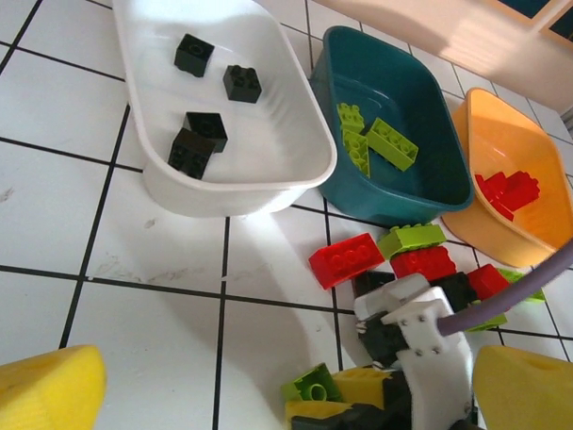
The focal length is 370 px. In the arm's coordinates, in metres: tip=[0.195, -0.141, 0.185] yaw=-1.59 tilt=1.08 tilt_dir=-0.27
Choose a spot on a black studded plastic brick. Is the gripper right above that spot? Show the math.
Black studded plastic brick: pixel (193, 52)
Going straight down, the gripper lands at: (165, 419)
Error right in the picture ≈ -0.033 m (measured in the arm's xy plane; from this camera angle, the point appears right of the landing spot)
Error up in the picture ≈ 0.324 m
Picture right, in the arm's axes = (cos(yaw), sin(yaw)) = (cos(-1.59), sin(-1.59)) = (-0.019, -1.000)
Picture up, in the arm's axes = (-sin(yaw), cos(yaw)) = (1.000, -0.019)
Move = error right × picture right + error up × picture up = -0.033 × (-0.019, -1.000) + 0.324 × (1.000, -0.019) = (0.325, 0.027) m
Target = tip + move = (0.195, -0.141) + (0.325, 0.027) = (0.520, -0.114) m
Distance to move = √(0.325² + 0.027²) = 0.326 m
Lined up (within 0.02 m)? 0.326 ≥ 0.02, so no
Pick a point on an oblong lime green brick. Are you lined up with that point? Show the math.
Oblong lime green brick: pixel (385, 140)
Going straight down, the gripper lands at: (165, 419)
Error right in the picture ≈ 0.193 m
Error up in the picture ≈ 0.293 m
Picture right, in the arm's axes = (cos(yaw), sin(yaw)) = (cos(-1.59), sin(-1.59)) = (-0.019, -1.000)
Picture up, in the arm's axes = (-sin(yaw), cos(yaw)) = (1.000, -0.019)
Move = error right × picture right + error up × picture up = 0.193 × (-0.019, -1.000) + 0.293 × (1.000, -0.019) = (0.289, -0.199) m
Target = tip + move = (0.195, -0.141) + (0.289, -0.199) = (0.484, -0.340) m
Distance to move = √(0.289² + (-0.199)²) = 0.351 m
Lined up (within 0.02 m)? 0.351 ≥ 0.02, so no
